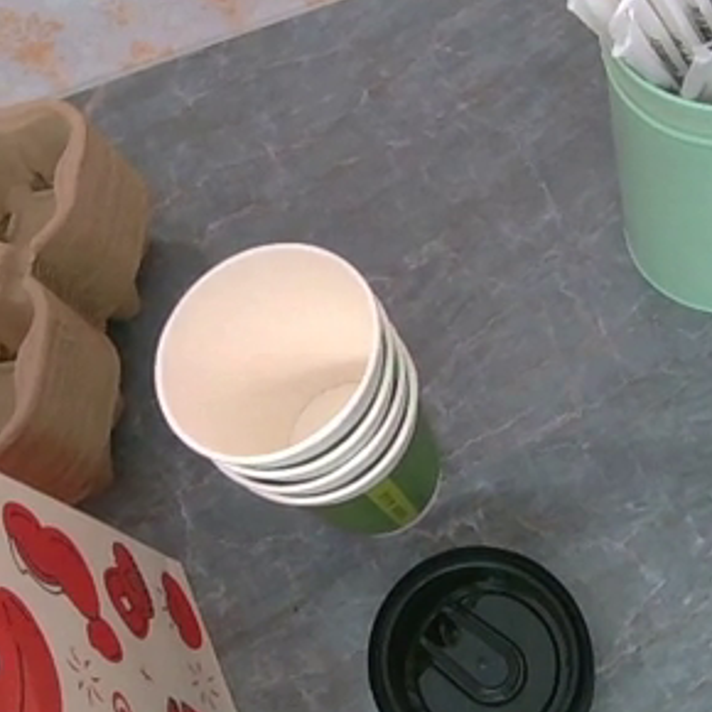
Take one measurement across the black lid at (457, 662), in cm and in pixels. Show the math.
True size ≈ 8.9 cm
Edge pixels: (369, 662), (592, 662)
Size in the image = 592 − 369 = 223 px
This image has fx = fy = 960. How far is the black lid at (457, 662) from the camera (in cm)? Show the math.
Distance = focal length × true size ÷ size in the image = 960 × 8.9 ÷ 223 = 38.3 cm
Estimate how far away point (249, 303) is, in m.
0.39
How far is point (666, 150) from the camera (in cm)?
37.5
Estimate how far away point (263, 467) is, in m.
0.34
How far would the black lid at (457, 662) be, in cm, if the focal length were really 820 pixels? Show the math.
Distance = focal length × true size ÷ size in the image = 820 × 8.9 ÷ 223 = 32.7 cm
